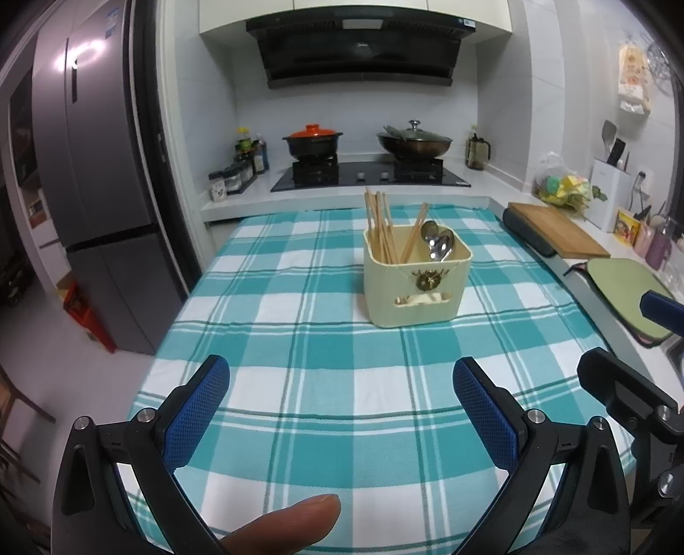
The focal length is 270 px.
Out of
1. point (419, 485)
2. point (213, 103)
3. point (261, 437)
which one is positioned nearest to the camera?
point (419, 485)

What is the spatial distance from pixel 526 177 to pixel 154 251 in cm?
149.2

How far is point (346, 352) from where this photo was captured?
1.286 ft

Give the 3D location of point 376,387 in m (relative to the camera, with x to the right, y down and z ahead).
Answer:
(0.046, 0.148, 0.338)

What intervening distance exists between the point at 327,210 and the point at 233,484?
2.559 feet

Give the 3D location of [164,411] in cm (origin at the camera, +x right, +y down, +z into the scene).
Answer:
(-5.8, 4.3, 6.5)

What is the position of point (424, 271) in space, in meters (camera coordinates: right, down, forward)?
(0.116, -0.009, 0.364)

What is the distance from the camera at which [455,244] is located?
1.396 ft

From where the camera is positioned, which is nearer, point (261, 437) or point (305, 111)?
point (261, 437)

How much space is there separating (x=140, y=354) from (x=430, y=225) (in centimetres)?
170.4

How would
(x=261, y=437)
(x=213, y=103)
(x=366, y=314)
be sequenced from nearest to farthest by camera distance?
(x=261, y=437), (x=366, y=314), (x=213, y=103)

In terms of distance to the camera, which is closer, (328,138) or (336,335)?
(336,335)

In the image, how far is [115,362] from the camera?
1.19 metres

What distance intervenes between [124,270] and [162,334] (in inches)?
15.38

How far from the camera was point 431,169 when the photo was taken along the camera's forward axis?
3.232 feet

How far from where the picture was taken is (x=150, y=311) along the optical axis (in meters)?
1.03

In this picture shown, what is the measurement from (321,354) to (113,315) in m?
1.42

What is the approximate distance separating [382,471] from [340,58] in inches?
52.05

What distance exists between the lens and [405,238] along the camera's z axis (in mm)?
465

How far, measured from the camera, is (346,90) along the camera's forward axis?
1.07m

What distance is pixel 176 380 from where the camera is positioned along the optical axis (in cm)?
34.2

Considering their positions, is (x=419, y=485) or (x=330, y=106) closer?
(x=419, y=485)

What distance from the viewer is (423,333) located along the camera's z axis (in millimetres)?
412
